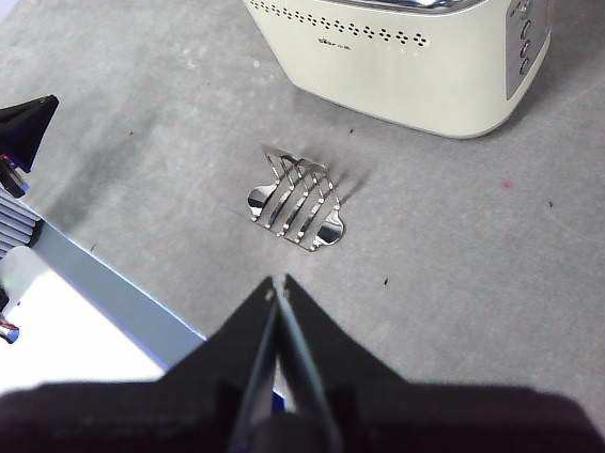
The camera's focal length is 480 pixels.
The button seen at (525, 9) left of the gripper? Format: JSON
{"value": false}
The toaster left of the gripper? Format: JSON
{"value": false}
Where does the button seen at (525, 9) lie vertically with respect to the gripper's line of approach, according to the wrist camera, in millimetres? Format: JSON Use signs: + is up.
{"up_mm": 71}
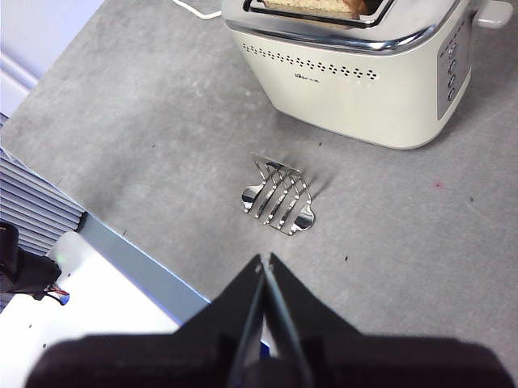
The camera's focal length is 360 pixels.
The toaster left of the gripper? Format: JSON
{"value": false}
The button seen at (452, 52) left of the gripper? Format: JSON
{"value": false}
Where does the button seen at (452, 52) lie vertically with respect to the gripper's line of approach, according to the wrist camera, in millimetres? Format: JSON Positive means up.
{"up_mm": 71}
